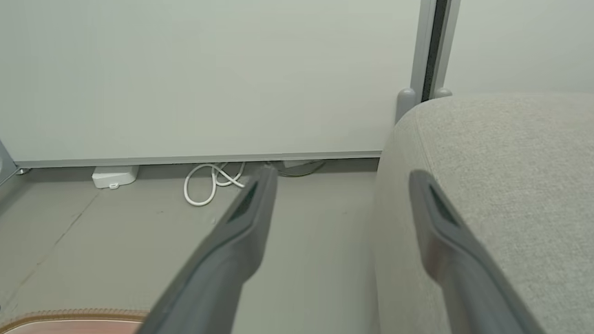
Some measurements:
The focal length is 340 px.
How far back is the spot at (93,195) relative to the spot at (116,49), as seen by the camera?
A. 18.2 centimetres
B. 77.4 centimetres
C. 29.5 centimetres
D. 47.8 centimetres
A
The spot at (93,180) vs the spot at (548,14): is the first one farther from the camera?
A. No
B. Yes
B
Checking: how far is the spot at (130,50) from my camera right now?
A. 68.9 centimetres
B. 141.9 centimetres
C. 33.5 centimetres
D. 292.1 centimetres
A
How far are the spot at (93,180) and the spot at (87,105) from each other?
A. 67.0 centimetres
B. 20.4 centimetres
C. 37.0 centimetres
B
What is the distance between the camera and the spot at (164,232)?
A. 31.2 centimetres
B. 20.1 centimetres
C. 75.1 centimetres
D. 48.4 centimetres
C
